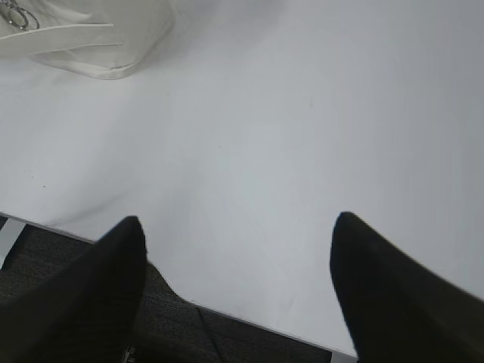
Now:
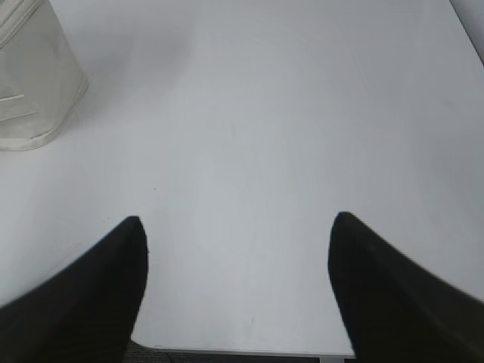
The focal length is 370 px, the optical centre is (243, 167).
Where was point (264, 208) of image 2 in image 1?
[327, 193]
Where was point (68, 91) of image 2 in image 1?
[154, 27]
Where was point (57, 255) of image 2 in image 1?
[117, 190]
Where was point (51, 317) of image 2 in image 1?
on the gripper
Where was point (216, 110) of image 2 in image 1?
[298, 76]
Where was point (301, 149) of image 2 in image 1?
[382, 139]
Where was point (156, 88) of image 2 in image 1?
[240, 40]
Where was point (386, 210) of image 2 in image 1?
[463, 229]
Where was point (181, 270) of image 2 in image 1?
[229, 235]
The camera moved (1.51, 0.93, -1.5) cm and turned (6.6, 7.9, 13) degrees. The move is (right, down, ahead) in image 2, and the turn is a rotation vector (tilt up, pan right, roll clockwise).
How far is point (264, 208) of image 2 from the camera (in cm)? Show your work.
Match in image 1: (327, 193)
Lens distortion: small
Without the rotation = (327, 193) rotated by (-6.6, -7.9, -13) degrees = (284, 221)
Shift in x = 284 − 264 = 20 px
Pixels from centre = 284 − 243 = 41 px
Depth = (focal length × move right − pixels from centre × move ahead) / shift = (370 × 1.51 − 41 × (-1.5)) / 20 = (558.7 − (-61.5)) / 20 = 620.2 / 20 = 31.0 cm
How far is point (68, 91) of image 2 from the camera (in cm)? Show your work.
Match in image 1: (154, 27)
Lens distortion: small
Without the rotation = (154, 27) rotated by (-6.6, -7.9, -13) degrees = (77, 97)
Shift in x = 77 − 68 = 9 px, too small to triangulate
Depth ≈ 37.6 cm
